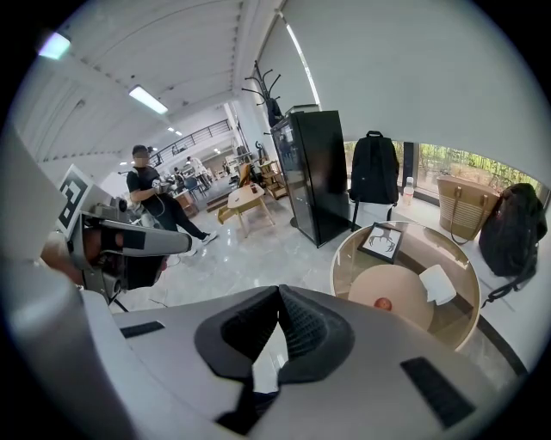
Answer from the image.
**Question:** Tell me the distance between the camera and the backpack at <374, 176>. [mm]
**Answer:** Approx. 756 mm.

**Question:** Report the depth difference of the black cabinet at <320, 171> with respect to the spot at <304, 130>. [mm]
**Answer:** Approx. 160 mm.

**Question:** Less than 1800 mm from the camera: is that where the spot at <312, 127> is?
**Answer:** Yes.

**Question:** Which is farther away in this picture, the spot at <386, 149> or the spot at <188, 262>?
**Answer:** The spot at <188, 262>.

**Question:** Order the spot at <298, 258> and the spot at <284, 204> by distance to the camera: which is closest?
**Answer:** The spot at <298, 258>.

**Question:** How far back from the lens is the spot at <313, 172> in mm?
**Answer:** Approx. 858 mm.

**Question:** Between the black cabinet at <320, 171> and the backpack at <374, 176>, what's the distance in mm?
**Answer:** Approx. 383 mm.

